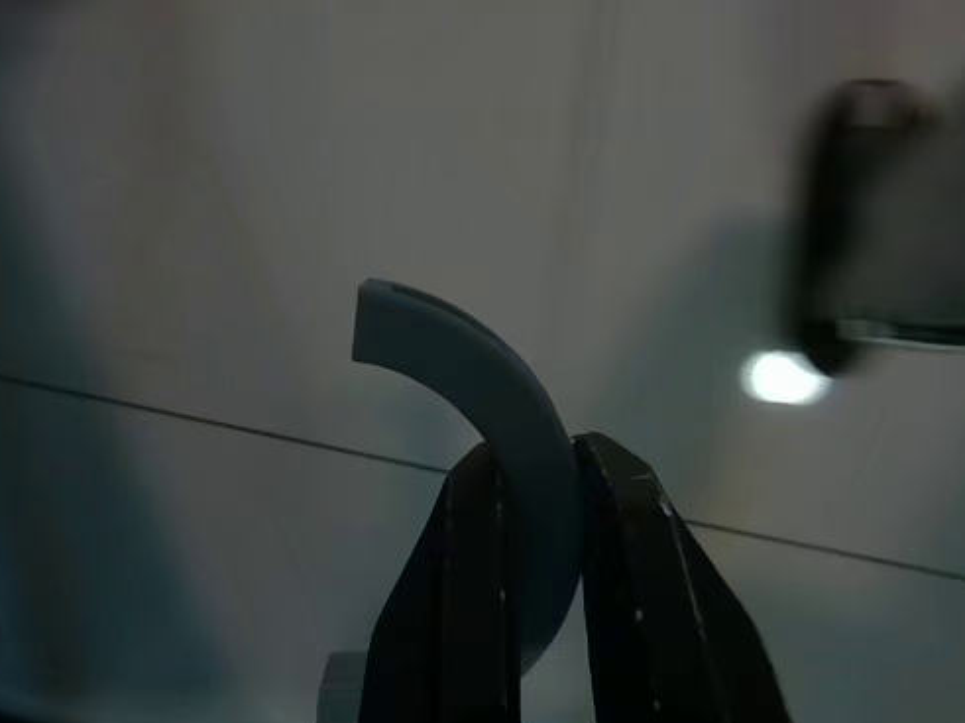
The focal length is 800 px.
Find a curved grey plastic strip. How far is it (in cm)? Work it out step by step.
Location: (498, 407)
Edge pixels: (401, 286), (571, 598)
Apparent size = √((571 − 401)² + (598 − 286)²) = 355 px
Real size ≈ 4.3 cm
Distance from the camera = focal length × real size ÷ apparent size = 800 × 4.3 ÷ 355 = 9.7 cm
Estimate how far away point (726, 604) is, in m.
0.076
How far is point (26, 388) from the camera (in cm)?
87.6
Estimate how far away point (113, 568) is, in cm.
89.4
